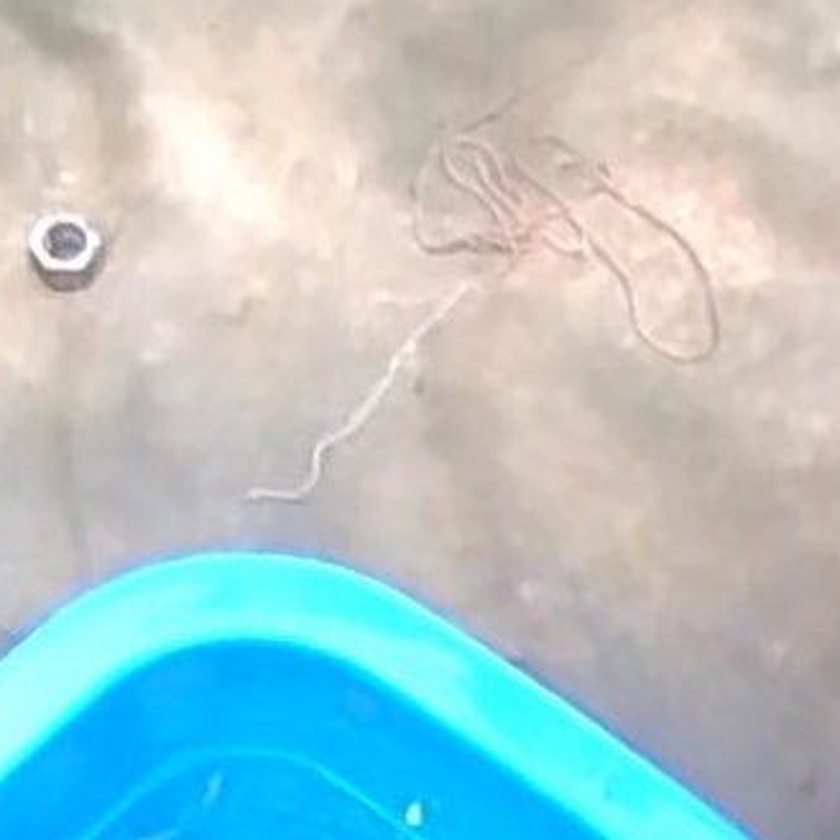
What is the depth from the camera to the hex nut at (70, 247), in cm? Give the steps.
Edges: (26, 250), (105, 250)
Physical span across the line of sight ≈ 2.5 cm
Apparent span = 105 − 26 = 79 px
Focal length ≈ 1750 px
Depth = focal length × physical span ÷ apparent span = 1750 × 2.5 ÷ 79 = 55.4 cm
